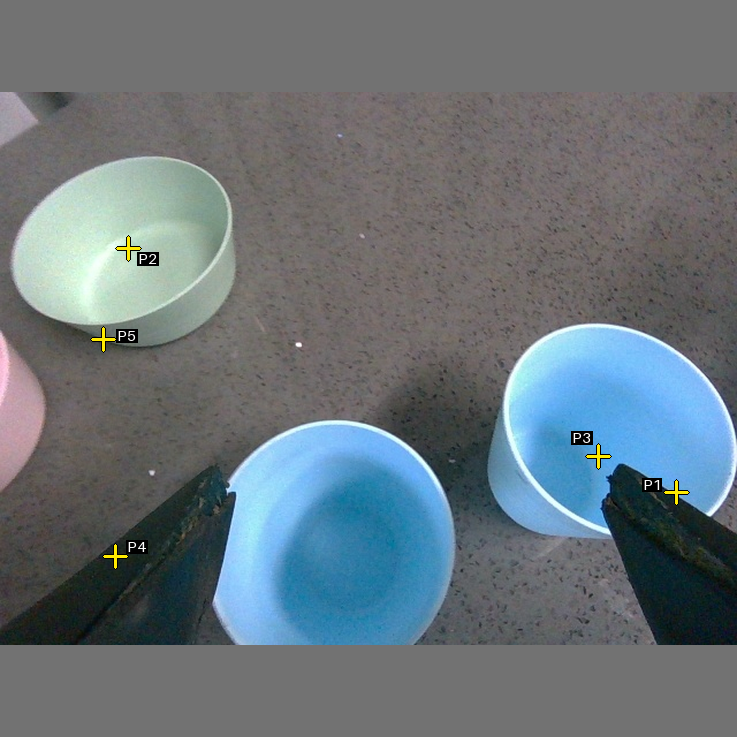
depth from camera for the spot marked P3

0.217 m.

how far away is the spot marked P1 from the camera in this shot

0.164 m.

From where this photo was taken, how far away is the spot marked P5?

0.252 m.

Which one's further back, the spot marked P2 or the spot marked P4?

The spot marked P2.

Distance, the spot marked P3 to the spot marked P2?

0.301 m.

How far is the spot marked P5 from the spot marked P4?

0.216 m.

